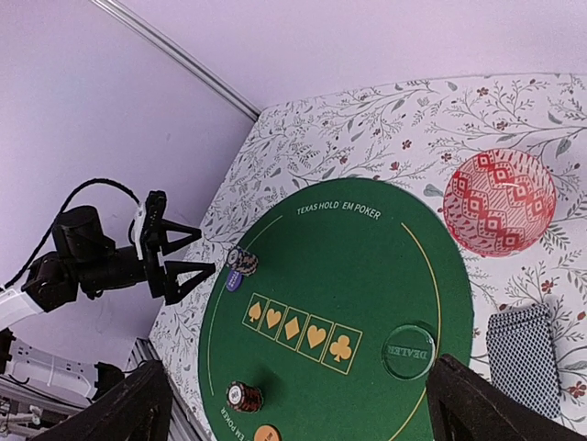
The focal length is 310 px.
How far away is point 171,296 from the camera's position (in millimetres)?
407

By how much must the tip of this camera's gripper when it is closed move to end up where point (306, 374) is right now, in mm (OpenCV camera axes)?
(14, 150, 280)

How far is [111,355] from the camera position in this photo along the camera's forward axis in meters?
0.725

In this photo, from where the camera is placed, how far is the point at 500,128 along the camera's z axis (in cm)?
33.4

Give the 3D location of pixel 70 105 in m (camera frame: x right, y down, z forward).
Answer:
(-0.533, -0.269, 0.576)

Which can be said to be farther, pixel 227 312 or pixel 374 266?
pixel 227 312

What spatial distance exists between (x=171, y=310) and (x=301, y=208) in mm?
427

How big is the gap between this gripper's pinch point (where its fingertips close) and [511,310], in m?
0.264

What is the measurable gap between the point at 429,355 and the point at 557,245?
17.4cm

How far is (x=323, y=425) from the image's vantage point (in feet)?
1.049

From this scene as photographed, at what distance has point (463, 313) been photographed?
28.0cm

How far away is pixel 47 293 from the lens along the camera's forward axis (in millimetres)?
339

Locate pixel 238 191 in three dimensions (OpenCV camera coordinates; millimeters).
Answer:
(-129, -63, 715)

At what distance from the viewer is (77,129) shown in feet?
1.970

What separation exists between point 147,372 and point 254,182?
618mm

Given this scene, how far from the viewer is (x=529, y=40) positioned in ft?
0.920

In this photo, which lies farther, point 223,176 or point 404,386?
point 223,176

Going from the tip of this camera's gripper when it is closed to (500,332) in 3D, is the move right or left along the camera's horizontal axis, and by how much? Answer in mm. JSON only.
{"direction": "right", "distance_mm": 186}

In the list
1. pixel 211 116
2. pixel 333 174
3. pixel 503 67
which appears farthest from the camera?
pixel 211 116

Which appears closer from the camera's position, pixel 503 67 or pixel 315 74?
pixel 503 67

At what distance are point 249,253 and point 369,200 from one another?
0.230 meters

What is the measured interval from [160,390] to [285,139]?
0.634 metres

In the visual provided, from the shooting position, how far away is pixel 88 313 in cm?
67.6

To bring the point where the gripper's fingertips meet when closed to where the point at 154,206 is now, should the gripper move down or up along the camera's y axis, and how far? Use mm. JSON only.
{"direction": "up", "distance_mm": 69}

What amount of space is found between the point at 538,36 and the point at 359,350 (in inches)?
18.04

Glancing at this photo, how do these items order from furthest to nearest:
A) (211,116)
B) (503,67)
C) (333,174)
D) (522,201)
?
1. (211,116)
2. (333,174)
3. (503,67)
4. (522,201)

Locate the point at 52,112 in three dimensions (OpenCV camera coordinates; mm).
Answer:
(-568, -249, 552)
